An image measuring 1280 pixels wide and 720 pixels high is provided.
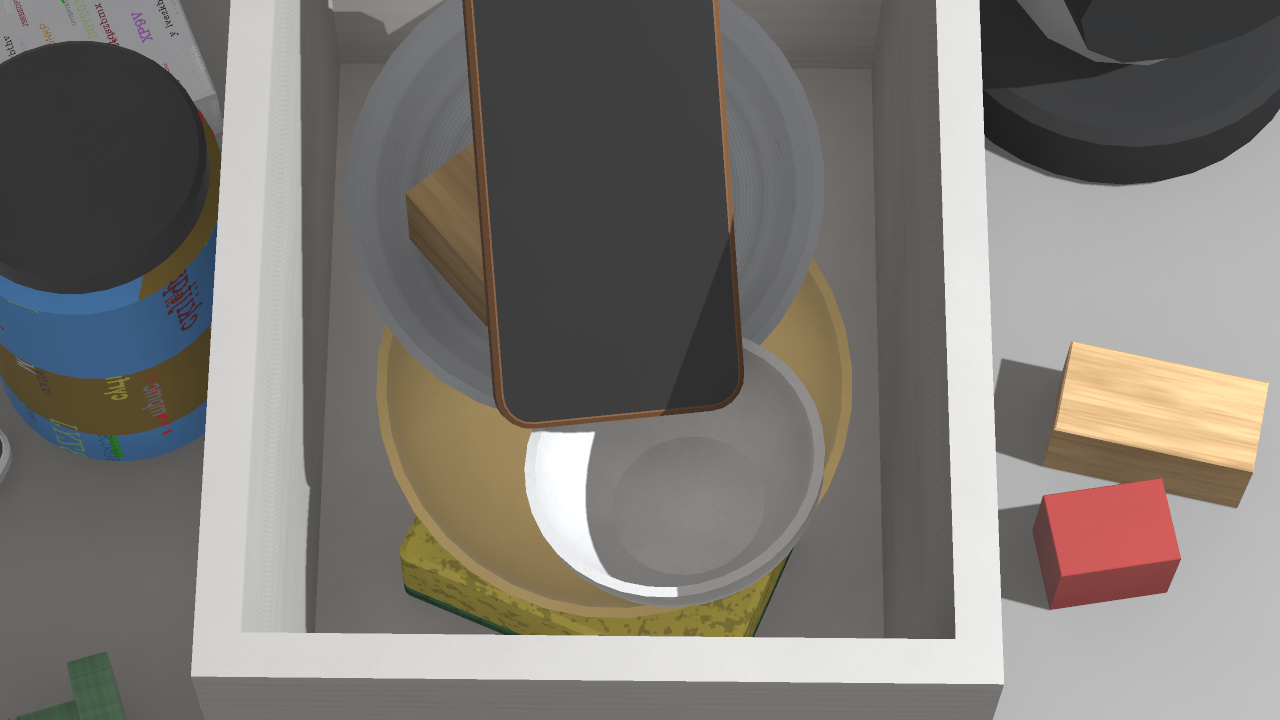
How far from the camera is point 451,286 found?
1.065 m

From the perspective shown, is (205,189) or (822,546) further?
(822,546)

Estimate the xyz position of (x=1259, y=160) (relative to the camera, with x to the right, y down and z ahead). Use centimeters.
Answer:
(20.5, -6.6, 119.6)

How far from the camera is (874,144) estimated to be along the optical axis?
118.8cm

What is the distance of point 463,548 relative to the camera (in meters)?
1.070

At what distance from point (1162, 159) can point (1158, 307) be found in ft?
0.158

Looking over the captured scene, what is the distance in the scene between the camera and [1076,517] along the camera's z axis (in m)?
1.112

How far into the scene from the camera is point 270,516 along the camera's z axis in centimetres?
97.0

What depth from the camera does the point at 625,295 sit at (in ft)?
3.306

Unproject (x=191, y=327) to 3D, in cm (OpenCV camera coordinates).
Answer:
(-13.4, -1.0, 107.8)

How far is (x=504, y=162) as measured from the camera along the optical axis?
3.271 feet

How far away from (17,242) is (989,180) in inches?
13.25

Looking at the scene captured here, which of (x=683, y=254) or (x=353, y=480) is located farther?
(x=353, y=480)

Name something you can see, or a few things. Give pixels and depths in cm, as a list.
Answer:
- bowl [683, 491]: 103.4 cm

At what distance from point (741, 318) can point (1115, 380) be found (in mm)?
143

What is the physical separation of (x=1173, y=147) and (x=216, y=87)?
31.6 cm

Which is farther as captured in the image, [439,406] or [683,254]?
[439,406]

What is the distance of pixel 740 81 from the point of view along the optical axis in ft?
3.507
